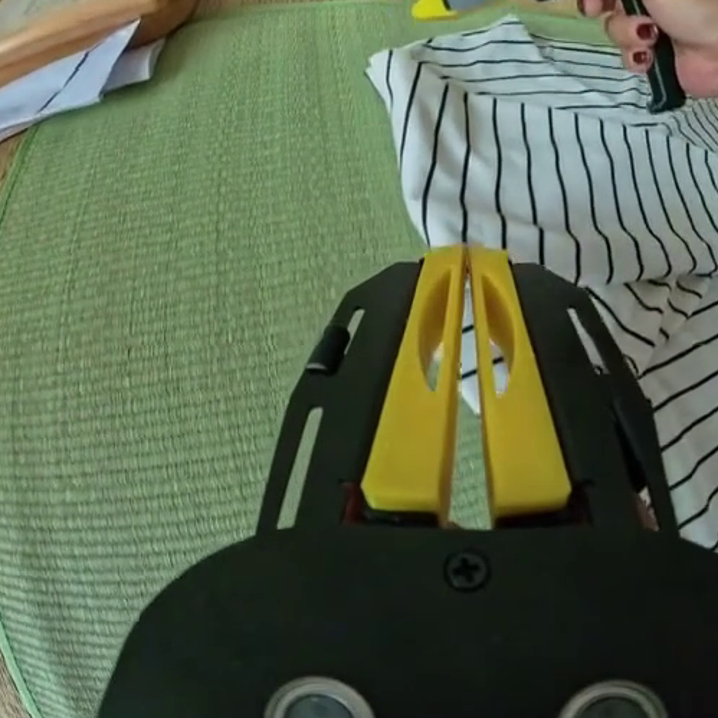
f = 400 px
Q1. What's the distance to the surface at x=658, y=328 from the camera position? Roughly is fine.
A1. ~25 centimeters

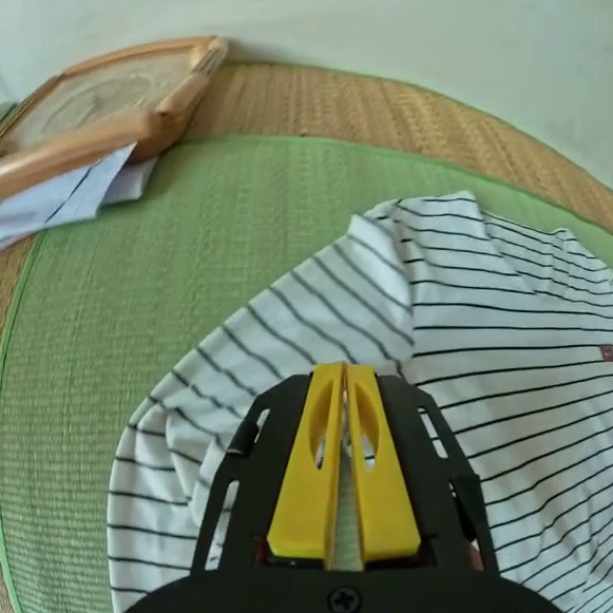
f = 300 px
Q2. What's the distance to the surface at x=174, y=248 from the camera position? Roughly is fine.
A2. ~32 centimeters

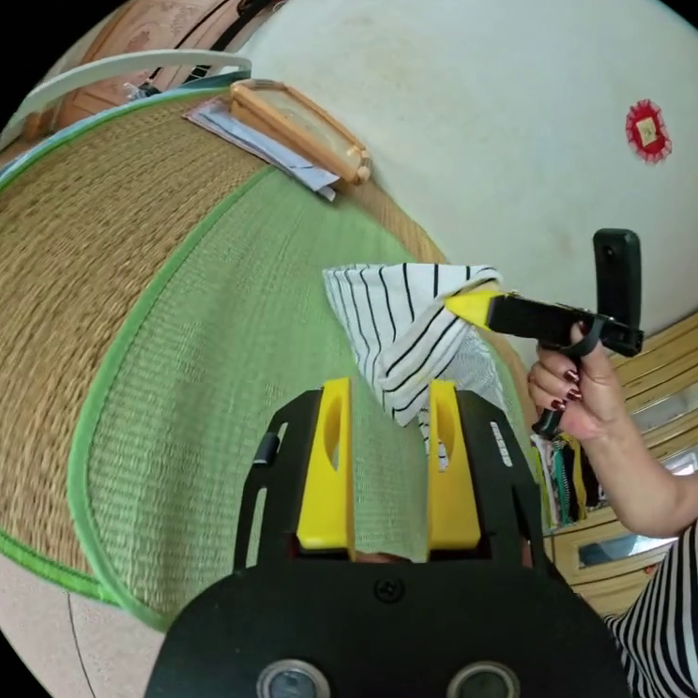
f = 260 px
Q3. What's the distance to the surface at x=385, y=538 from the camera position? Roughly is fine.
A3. ~22 centimeters

